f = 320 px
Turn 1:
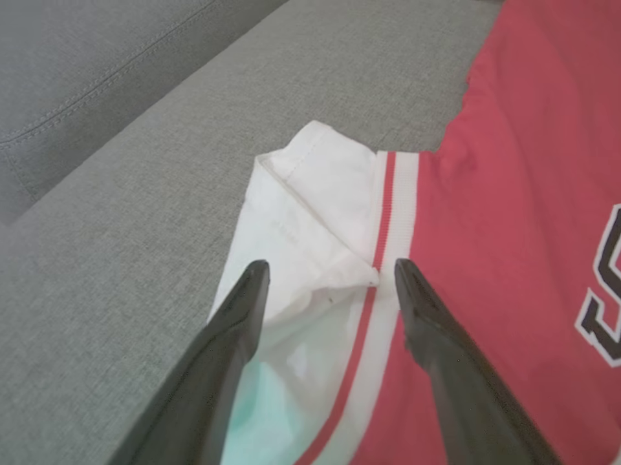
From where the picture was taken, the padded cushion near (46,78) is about 11.2 inches away.
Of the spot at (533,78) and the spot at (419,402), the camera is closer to the spot at (419,402).
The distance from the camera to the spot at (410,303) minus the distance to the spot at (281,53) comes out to -5.5 inches.
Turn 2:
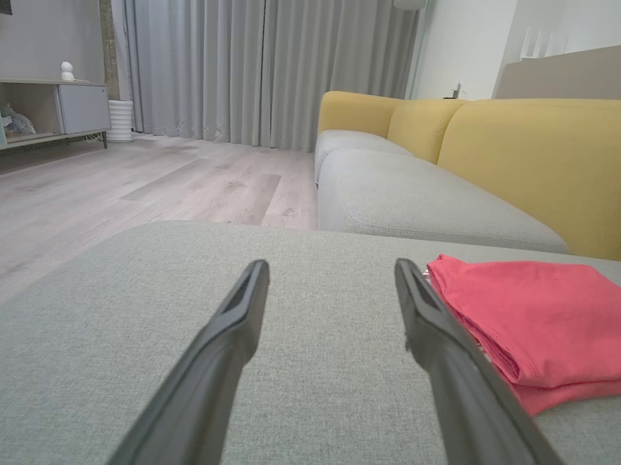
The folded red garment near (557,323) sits 9.7 inches from the camera.
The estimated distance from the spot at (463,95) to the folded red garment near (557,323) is 87.7 inches.
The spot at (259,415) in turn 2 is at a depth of 7.6 inches.
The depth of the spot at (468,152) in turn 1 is 5.4 inches.
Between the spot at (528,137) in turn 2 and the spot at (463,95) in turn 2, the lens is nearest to the spot at (528,137) in turn 2.
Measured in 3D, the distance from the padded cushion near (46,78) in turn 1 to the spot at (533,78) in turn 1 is 14.8 inches.
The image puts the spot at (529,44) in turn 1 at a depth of 7.0 inches.
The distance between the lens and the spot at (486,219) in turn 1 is 4.9 inches.
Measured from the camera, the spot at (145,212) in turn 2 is 58.5 inches away.
